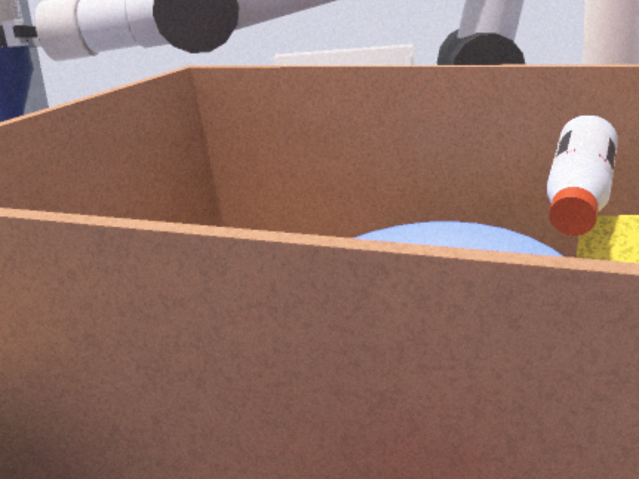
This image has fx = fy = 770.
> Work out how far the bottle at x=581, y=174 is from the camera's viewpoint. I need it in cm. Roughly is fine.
50 cm
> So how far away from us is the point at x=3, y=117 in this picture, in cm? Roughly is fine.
88 cm
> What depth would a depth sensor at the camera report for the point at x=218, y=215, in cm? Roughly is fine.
80 cm
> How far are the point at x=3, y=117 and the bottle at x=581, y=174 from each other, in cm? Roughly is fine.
66 cm
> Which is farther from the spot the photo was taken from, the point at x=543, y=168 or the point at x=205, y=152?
the point at x=205, y=152
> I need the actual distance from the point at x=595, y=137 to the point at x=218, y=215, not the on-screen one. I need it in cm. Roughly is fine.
40 cm
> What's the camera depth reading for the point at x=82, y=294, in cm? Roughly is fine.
36 cm
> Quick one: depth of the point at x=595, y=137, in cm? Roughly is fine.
53 cm
